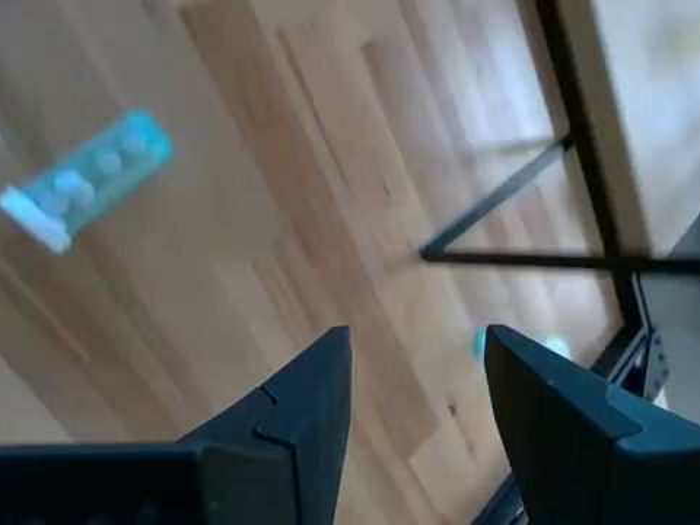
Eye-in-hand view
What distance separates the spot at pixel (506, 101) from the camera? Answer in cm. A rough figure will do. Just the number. 35
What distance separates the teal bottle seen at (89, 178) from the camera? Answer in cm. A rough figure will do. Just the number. 20
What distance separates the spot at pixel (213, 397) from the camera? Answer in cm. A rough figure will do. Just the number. 24
